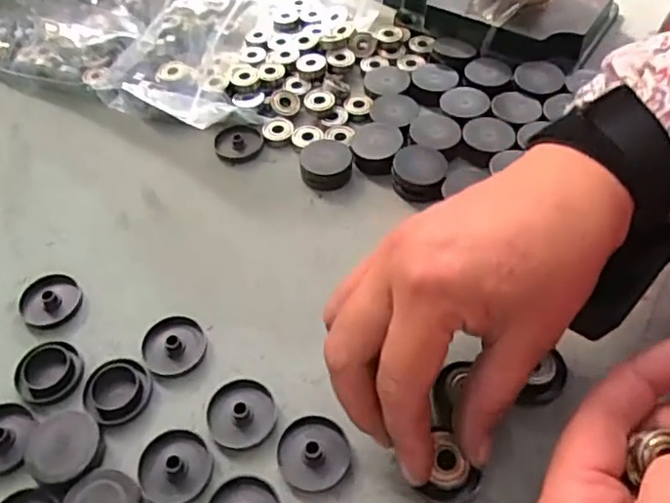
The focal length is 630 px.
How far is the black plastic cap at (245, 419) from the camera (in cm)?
29.9
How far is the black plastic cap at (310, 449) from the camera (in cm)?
28.5
